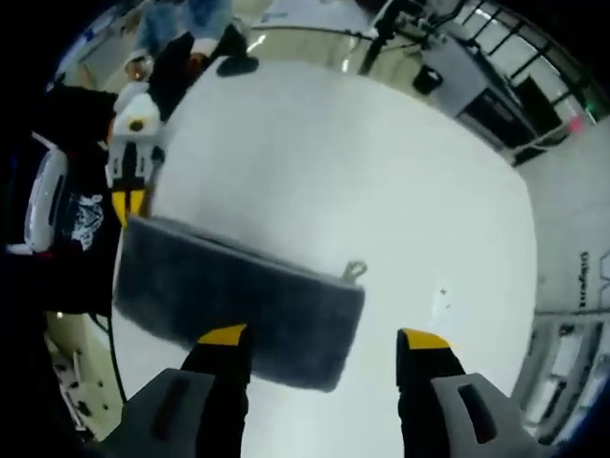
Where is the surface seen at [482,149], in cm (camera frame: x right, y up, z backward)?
(54.2, 25.8, -41.3)

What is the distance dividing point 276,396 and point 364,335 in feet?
0.54

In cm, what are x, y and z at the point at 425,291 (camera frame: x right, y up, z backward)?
(20.2, -10.4, -28.9)

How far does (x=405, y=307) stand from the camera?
0.915 ft

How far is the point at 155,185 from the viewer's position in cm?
27.3

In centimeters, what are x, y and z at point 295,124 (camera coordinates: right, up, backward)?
(-1.8, 18.4, -32.6)

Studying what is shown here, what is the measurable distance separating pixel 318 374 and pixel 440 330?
235 mm

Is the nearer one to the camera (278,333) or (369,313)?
(278,333)

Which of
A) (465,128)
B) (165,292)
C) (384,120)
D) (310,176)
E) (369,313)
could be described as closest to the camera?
(165,292)

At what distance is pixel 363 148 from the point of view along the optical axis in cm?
33.2

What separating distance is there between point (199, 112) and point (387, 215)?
0.40 m

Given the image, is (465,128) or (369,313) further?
(465,128)

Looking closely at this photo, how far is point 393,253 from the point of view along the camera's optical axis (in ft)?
0.97

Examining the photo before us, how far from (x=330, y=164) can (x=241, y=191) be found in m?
0.14

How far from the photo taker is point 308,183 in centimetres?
30.3

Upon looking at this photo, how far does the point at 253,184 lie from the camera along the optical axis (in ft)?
0.96

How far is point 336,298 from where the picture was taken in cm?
25.4

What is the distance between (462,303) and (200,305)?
17.78 inches

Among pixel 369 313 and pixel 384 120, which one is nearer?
pixel 369 313

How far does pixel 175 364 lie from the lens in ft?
0.71

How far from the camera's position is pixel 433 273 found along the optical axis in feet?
0.98

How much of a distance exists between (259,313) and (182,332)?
11.4 centimetres

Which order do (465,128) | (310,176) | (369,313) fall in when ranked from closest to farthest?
(369,313), (310,176), (465,128)
